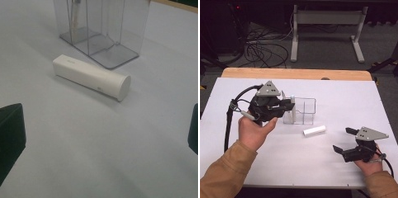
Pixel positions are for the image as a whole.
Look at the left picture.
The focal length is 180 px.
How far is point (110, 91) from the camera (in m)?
0.174
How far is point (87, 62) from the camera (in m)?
0.238
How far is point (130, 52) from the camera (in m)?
0.230
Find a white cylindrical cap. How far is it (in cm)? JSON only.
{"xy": [92, 76], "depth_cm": 18.2}
